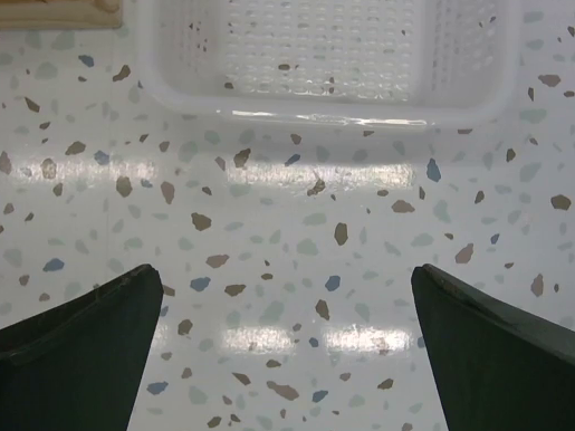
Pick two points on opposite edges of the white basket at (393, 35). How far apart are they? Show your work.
Physical span ≈ 26.0 cm
Opposite edges: (141, 36), (518, 36)
Apparent span = 518 − 141 = 377 px
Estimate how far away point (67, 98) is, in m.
0.40
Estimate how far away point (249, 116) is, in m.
0.30
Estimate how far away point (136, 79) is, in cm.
40.1
